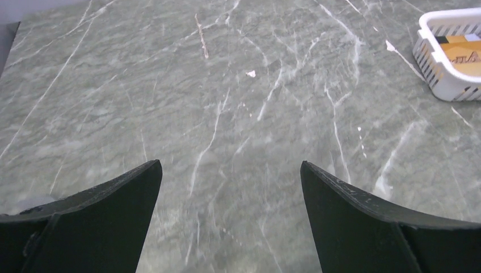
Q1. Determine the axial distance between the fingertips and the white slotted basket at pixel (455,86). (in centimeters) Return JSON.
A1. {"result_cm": 10.7}

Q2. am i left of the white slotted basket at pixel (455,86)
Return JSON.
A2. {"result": true}

